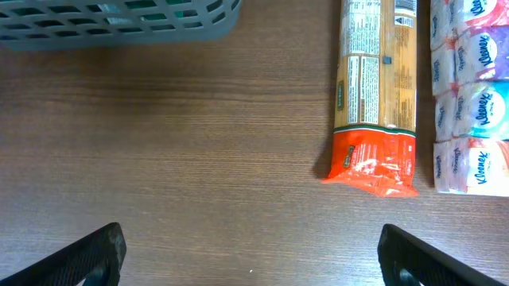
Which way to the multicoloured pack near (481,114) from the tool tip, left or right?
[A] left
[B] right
[B]

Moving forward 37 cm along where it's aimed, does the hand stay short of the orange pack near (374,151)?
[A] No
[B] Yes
[A]

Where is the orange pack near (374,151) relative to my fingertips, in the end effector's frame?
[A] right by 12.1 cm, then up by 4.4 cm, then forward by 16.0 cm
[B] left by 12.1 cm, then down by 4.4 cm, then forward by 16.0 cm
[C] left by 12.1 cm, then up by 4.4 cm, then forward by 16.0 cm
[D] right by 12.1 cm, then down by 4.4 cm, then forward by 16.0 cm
[D]

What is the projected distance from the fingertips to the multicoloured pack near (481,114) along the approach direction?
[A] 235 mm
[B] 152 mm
[B]

